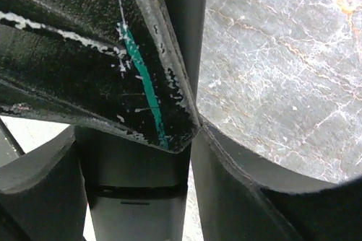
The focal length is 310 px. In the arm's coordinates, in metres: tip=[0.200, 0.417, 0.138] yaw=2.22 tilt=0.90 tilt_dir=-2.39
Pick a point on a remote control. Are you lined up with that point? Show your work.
Remote control: at (136, 211)
Spot straight below the gripper: (141, 118)
Gap right in the picture ≈ 0.003 m
Gap up in the picture ≈ -0.030 m
Picture right, in the arm's axes = (cos(yaw), sin(yaw)) = (cos(2.22), sin(2.22)) = (-0.605, 0.797)
Picture up, in the arm's axes = (-sin(yaw), cos(yaw)) = (-0.797, -0.605)
Move = gap right × picture right + gap up × picture up = 0.003 × (-0.605, 0.797) + (-0.030) × (-0.797, -0.605) = (0.022, 0.021) m
Target = tip + move = (0.200, 0.417) + (0.022, 0.021) = (0.222, 0.438) m
Distance to move = √(0.022² + 0.021²) = 0.030 m
Lined up (within 0.02 m)? 0.030 ≥ 0.02, so no
